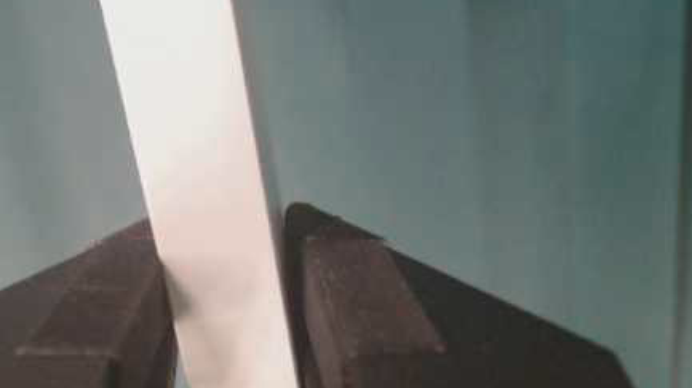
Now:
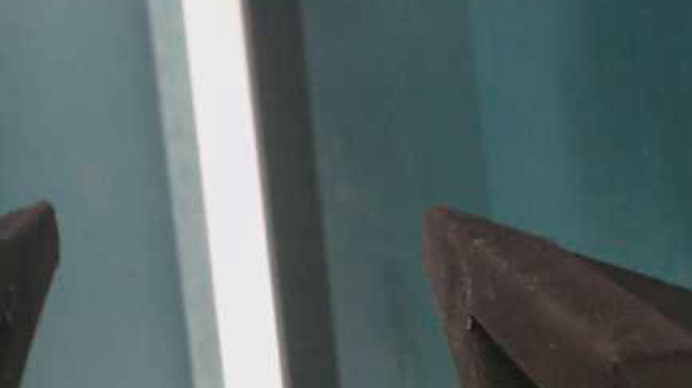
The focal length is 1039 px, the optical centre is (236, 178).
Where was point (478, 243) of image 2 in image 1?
on the gripper
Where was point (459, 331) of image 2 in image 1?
on the gripper
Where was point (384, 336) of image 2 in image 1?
[315, 10]
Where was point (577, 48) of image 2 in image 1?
out of view
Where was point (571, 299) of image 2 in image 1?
on the gripper
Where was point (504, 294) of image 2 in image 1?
on the gripper
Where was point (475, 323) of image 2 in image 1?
on the gripper
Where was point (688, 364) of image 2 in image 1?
on the gripper
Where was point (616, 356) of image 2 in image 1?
on the gripper
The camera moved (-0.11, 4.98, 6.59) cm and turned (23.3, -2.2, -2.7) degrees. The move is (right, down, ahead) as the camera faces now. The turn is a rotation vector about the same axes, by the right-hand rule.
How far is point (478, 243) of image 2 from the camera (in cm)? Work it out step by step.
Same point in image 1: it moves with the camera, so can't triangulate
Depth ≈ 13.4 cm
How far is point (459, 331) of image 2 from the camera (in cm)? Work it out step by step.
Same point in image 1: it moves with the camera, so can't triangulate
Depth ≈ 14.7 cm
